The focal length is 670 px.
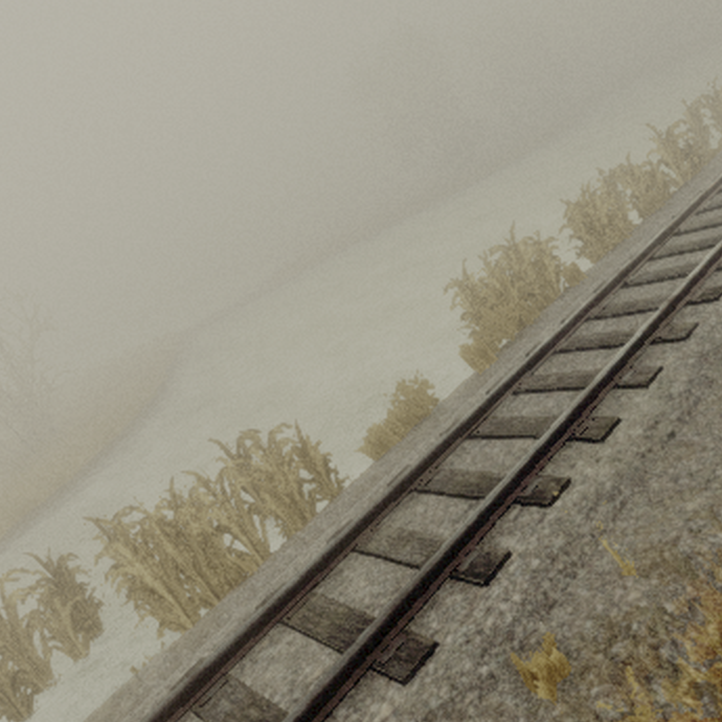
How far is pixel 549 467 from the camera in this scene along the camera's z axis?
6.58 metres

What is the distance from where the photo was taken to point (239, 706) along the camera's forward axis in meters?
5.75

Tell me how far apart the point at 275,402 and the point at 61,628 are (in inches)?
357

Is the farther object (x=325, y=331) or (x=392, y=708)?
(x=325, y=331)

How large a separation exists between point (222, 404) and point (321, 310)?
29.9ft

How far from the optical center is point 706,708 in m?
4.01

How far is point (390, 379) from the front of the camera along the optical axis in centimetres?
1523

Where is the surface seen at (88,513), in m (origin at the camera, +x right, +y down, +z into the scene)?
(-6.54, 3.68, 17.41)

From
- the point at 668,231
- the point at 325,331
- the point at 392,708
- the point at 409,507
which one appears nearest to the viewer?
the point at 392,708

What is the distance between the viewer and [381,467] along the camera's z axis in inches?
358

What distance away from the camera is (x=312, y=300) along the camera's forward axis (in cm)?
3335

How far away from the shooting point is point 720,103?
18614 millimetres

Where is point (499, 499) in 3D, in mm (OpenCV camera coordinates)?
(1321, 1288, 6260)

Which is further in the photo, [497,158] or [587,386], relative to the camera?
[497,158]

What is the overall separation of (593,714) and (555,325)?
6.79 metres

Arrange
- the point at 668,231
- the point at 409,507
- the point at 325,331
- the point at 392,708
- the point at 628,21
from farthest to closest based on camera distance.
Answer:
the point at 628,21, the point at 325,331, the point at 668,231, the point at 409,507, the point at 392,708

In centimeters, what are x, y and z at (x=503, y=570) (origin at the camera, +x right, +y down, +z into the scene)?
(120, 173, 556)

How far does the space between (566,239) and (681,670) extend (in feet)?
53.7

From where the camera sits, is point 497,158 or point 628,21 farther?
point 628,21
